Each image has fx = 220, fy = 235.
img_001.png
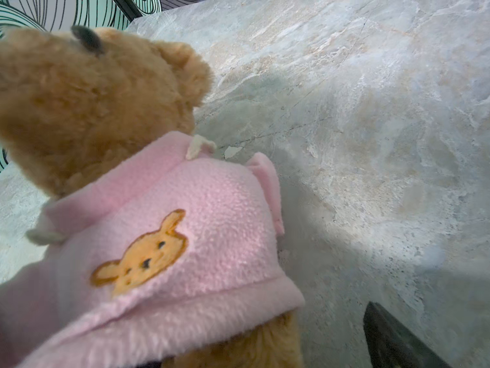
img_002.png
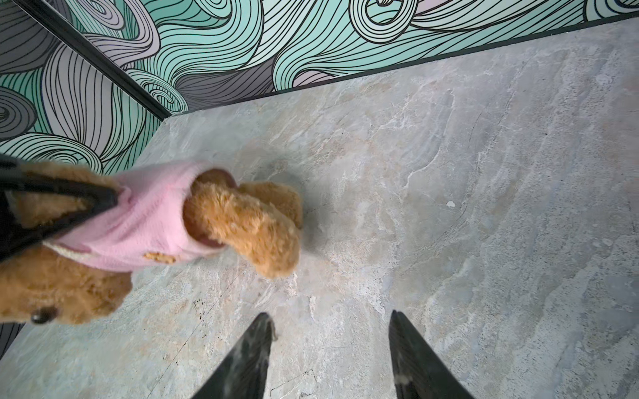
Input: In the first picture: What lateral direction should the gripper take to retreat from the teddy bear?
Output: Right
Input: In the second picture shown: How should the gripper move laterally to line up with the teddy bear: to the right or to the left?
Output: Left
